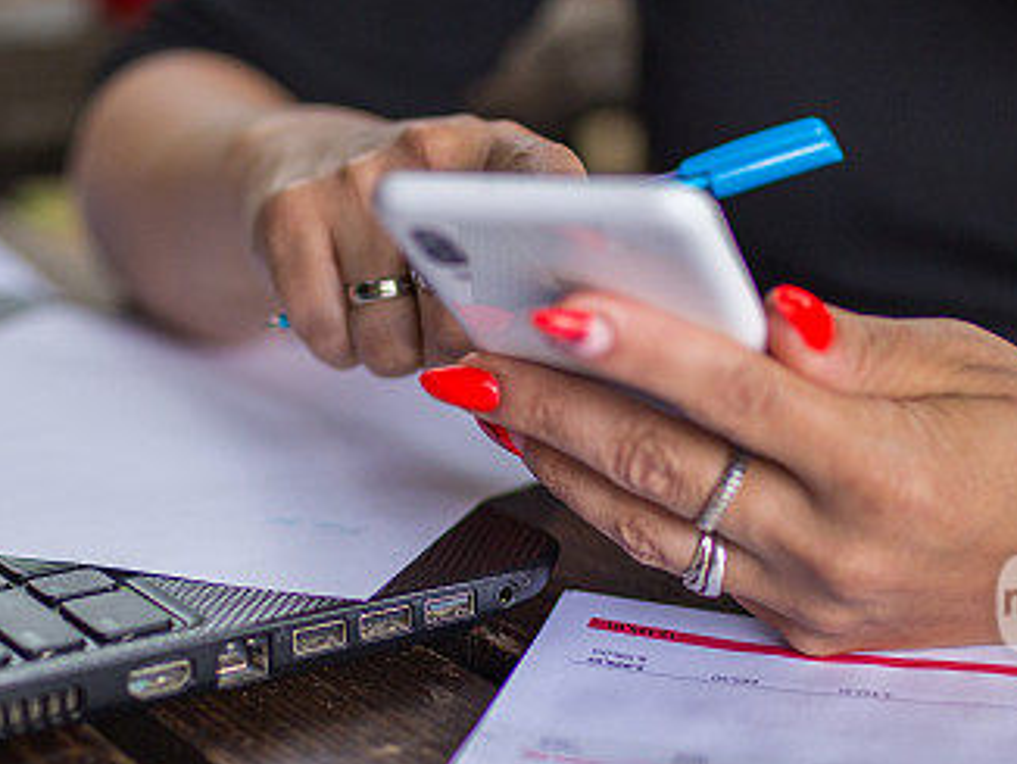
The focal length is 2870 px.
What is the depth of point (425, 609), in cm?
61.7
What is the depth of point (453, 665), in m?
0.613
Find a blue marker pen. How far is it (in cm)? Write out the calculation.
Location: (744, 163)
Opposite edges: (269, 325), (837, 138)
Size in the image = √((837 − 269)² + (325 − 138)²) = 598 px
Physical size ≈ 12.7 cm
Distance = focal length × physical size ÷ size in the image = 2870 × 12.7 ÷ 598 = 61.0 cm
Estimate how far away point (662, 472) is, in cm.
59.0
